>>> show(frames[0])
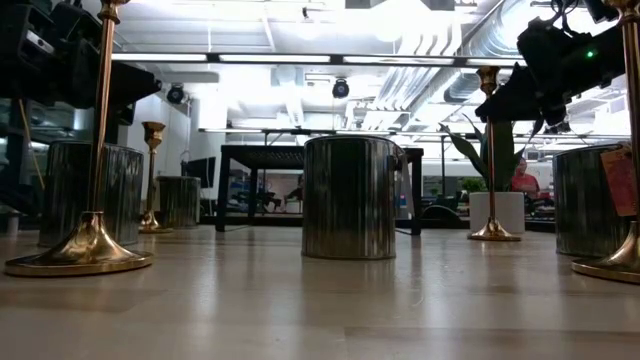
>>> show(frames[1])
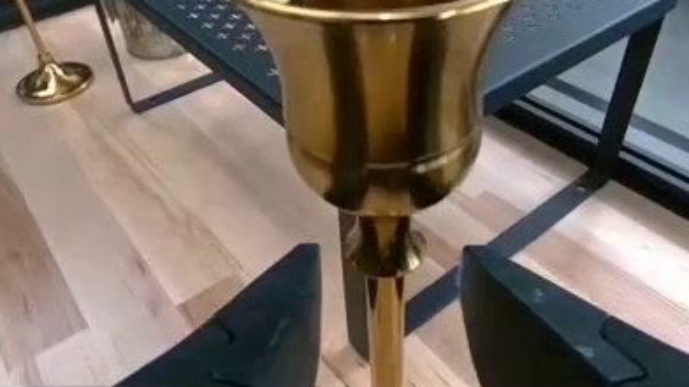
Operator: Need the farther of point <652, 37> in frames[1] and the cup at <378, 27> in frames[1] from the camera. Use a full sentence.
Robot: Between point <652, 37> in frames[1] and the cup at <378, 27> in frames[1], the object deeper in the scene is point <652, 37> in frames[1].
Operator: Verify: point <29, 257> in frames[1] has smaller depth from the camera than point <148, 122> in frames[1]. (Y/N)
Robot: Y
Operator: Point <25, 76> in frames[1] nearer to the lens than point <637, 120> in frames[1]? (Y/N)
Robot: Y
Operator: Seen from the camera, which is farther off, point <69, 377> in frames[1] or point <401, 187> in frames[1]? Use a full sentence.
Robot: Between point <69, 377> in frames[1] and point <401, 187> in frames[1], the object deeper in the scene is point <69, 377> in frames[1].
